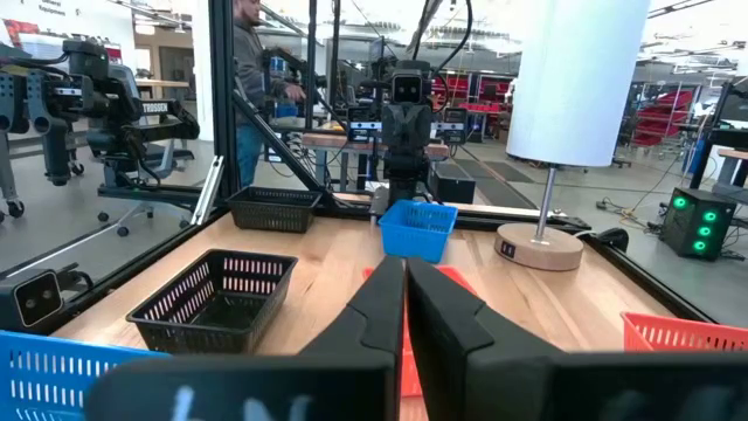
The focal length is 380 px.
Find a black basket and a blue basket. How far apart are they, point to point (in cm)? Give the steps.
Black basket: at (274, 209), depth ≈ 67.1 cm
Blue basket: at (424, 232), depth ≈ 58.9 cm
Offset in the image plane ≈ 25.6 cm
Depth offset = 67.1 - 58.9 = 8.2 cm
Distance = √(offset in the image plane² + depth offset²) = √(25.6² + 8.2²) = 26.9 cm
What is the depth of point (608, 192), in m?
4.171
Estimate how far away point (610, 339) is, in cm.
43.6
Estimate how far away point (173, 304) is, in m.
0.387
